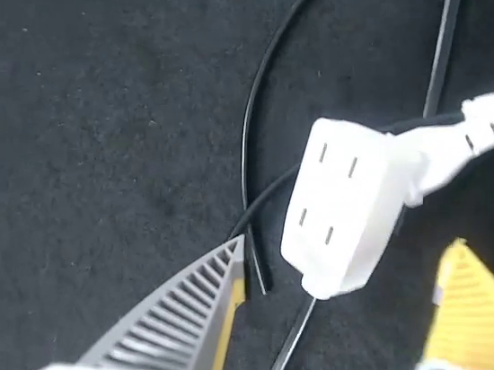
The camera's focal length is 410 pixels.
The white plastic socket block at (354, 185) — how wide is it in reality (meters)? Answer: Approximately 0.030 m.
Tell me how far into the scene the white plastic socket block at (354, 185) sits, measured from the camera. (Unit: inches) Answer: Estimated at 4.3 in.
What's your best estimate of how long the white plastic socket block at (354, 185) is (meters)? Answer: Probably 0.050 m.
